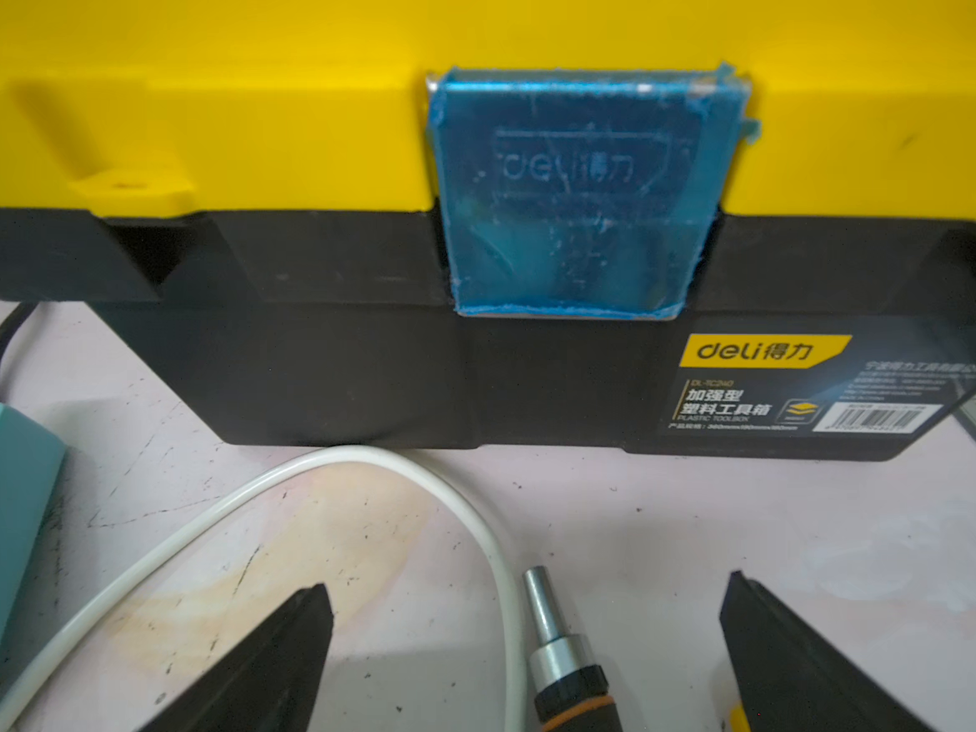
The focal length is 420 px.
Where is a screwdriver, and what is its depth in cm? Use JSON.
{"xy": [574, 704], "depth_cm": 13.1}
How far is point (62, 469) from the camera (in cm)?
20.6
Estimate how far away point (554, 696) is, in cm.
13.4
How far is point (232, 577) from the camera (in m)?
0.175
